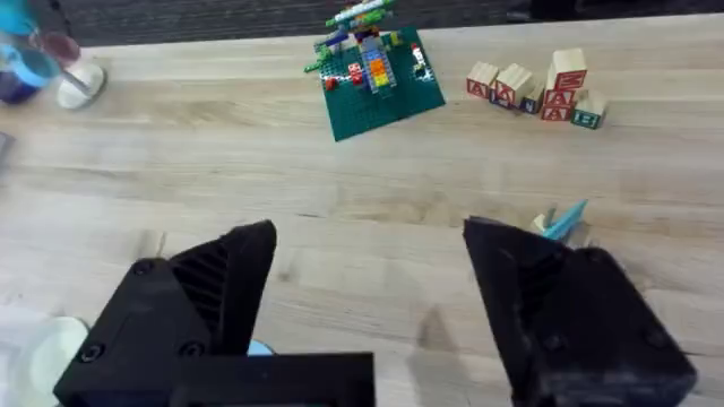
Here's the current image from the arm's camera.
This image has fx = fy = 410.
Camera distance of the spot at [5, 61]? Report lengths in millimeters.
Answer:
684 mm
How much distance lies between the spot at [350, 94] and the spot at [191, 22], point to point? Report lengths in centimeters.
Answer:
204.4 cm
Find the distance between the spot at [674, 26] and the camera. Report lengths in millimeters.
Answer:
526 mm
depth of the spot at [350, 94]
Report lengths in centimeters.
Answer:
60.7 cm
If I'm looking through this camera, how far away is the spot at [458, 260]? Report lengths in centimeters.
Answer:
47.0 cm
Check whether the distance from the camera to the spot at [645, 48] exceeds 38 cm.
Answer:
yes
